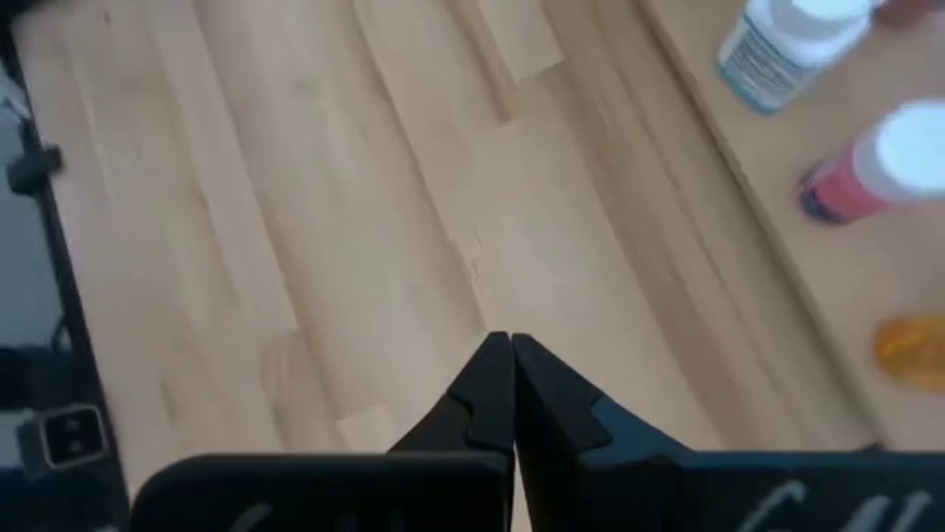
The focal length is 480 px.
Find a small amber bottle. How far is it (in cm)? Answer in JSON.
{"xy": [910, 334], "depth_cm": 24.8}
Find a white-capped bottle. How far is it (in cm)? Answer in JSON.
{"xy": [883, 175], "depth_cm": 20.4}
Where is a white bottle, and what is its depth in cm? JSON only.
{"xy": [795, 36], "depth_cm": 22.2}
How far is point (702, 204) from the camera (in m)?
0.330
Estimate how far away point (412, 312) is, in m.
0.363
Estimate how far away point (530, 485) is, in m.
0.086
